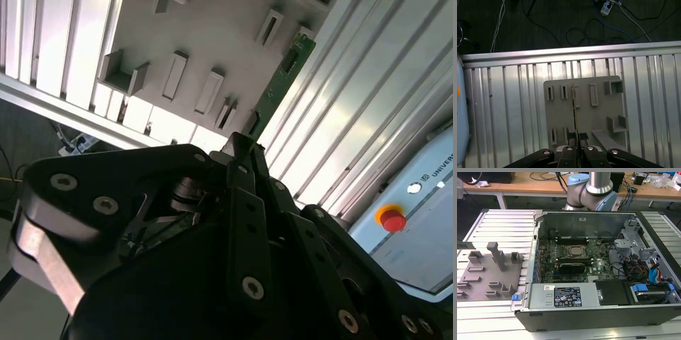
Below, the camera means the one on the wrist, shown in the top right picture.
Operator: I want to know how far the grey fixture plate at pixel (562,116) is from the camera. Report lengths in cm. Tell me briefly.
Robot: Depth: 36.4 cm.
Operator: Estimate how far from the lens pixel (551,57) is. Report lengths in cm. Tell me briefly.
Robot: Around 37.7 cm.
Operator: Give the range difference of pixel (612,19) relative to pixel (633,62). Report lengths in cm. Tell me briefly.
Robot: It's 87.3 cm farther away.
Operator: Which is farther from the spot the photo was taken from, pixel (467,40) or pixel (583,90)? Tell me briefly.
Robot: I'd go with pixel (467,40).
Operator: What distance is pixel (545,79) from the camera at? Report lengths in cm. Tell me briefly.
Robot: It's about 37.3 cm away.
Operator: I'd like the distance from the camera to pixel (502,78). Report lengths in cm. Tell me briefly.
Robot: Roughly 36.6 cm.
